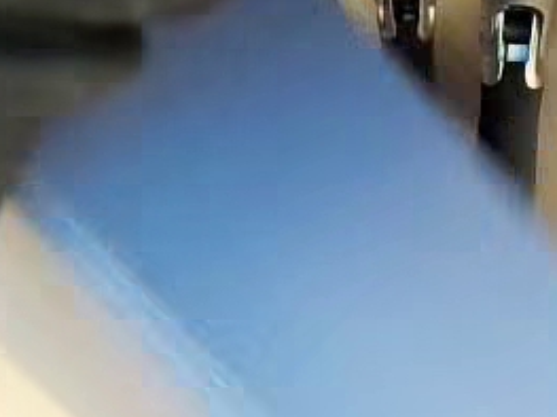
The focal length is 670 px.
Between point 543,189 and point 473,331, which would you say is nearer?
point 473,331

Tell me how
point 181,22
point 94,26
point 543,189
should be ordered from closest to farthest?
point 94,26 → point 181,22 → point 543,189

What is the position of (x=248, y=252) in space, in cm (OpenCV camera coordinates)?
(-0.3, 0.5, 8.4)

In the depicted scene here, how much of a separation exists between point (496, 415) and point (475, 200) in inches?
1.12

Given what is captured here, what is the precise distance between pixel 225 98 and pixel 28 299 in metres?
0.056

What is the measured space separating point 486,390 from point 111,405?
8.0cm

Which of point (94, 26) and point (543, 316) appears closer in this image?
point (94, 26)

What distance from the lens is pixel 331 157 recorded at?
0.289 ft

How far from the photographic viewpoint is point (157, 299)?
81 mm

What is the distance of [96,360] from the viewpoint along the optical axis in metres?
0.119

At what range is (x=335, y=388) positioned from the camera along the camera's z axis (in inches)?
3.24

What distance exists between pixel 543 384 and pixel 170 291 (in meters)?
0.050

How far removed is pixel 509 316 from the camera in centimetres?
8.7

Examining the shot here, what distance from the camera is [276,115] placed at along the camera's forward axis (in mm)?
88

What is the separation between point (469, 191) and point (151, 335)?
0.148 feet

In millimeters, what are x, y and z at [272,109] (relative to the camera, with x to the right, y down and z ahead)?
(-1, -13, 88)

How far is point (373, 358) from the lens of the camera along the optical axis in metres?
0.084

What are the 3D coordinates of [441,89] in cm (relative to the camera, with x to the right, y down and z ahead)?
(3.8, -2.8, 15.0)

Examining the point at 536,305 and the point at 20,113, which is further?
the point at 536,305

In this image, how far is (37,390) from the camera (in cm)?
17.2

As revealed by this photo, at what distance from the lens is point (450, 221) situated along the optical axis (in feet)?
0.290

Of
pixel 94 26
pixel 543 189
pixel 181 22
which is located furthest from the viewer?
pixel 543 189
